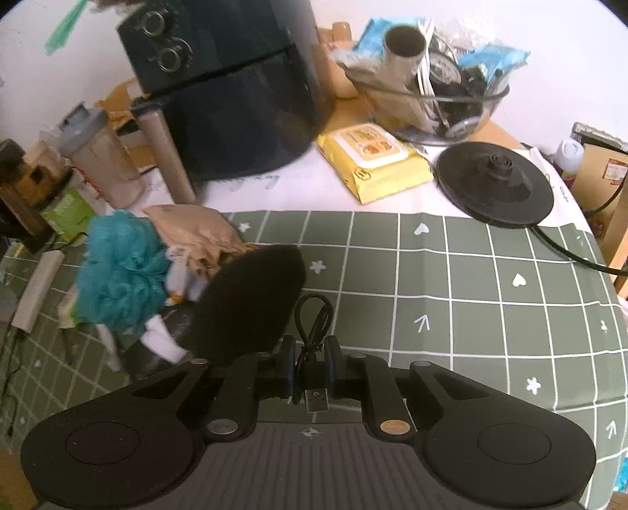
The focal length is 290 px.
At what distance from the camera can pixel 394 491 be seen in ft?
0.125

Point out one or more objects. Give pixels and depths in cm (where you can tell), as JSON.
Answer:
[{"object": "teal bath pouf", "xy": [117, 271], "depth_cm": 21.2}, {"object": "yellow wipes pack", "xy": [372, 161], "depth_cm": 29.0}, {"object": "short black USB cable", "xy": [312, 334]}, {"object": "dark air fryer", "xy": [227, 86], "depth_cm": 26.2}]

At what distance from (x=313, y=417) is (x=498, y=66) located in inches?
15.64

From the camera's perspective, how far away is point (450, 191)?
27.9cm

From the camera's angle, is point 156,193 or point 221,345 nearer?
point 221,345

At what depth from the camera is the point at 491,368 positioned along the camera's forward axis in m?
0.186

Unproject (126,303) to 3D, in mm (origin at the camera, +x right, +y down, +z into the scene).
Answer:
(-157, 26, 217)

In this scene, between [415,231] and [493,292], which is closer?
[493,292]

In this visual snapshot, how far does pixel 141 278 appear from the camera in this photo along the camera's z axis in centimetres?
22.8

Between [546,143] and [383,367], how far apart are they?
756mm

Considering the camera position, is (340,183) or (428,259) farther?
(340,183)

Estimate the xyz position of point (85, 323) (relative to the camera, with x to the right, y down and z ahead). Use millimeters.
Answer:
(-292, 66, 297)

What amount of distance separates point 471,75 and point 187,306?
390 millimetres

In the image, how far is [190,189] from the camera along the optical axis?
1.038ft

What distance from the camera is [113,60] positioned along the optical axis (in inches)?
21.80

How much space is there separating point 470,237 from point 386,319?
0.402 feet

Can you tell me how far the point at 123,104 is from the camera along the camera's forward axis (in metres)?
0.656

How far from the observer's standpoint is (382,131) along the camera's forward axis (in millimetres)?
327
